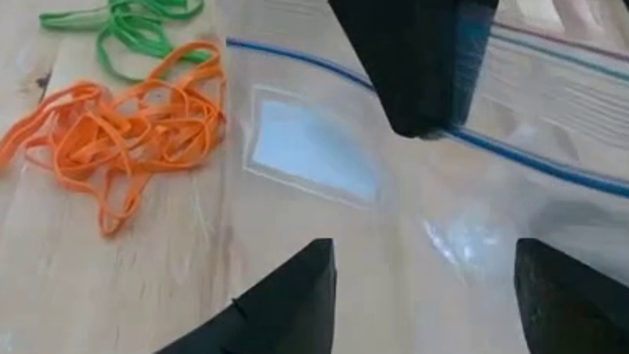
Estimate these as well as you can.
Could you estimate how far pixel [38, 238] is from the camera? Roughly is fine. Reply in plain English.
Close to 309 millimeters.
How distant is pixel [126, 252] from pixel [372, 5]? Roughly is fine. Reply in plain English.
Roughly 250 millimeters in a straight line.
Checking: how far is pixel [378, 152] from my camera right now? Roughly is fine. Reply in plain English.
369 millimeters, roughly.
